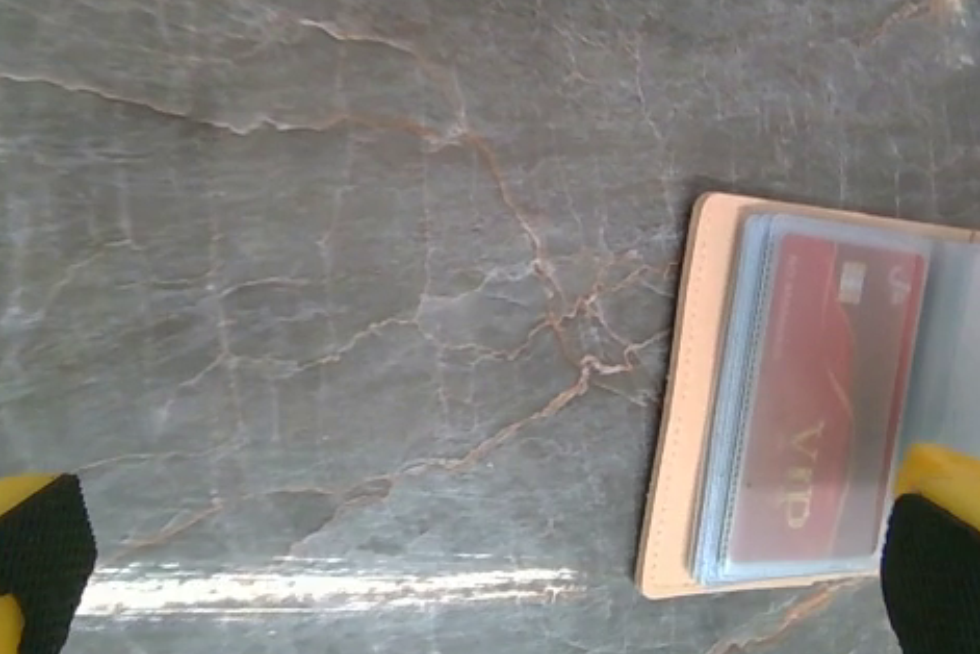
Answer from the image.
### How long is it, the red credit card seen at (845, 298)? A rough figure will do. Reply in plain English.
It's about 0.09 m long.

